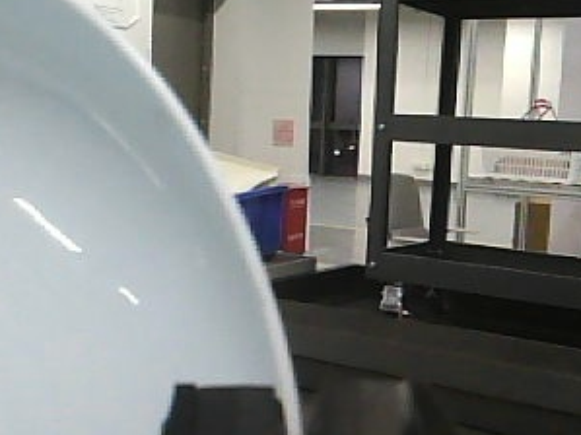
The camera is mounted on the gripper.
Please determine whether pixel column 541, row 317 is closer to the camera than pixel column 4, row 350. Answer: no
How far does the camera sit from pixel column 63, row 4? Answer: 14.6 cm
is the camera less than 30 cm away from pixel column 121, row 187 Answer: yes
